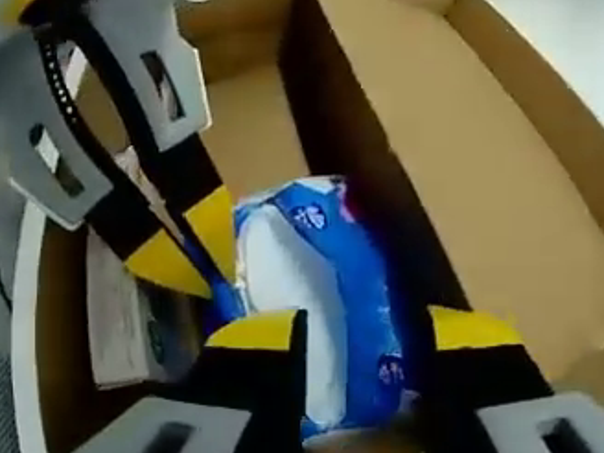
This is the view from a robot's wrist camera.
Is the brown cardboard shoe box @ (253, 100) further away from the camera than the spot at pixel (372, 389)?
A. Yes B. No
A
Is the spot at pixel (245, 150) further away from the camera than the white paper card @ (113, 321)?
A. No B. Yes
B
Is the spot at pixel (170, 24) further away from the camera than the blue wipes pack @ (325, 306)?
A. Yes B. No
B
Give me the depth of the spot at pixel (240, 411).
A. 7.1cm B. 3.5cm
A
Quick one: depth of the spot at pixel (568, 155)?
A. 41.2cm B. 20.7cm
B
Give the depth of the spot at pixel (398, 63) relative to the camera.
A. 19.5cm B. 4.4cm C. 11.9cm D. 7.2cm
A
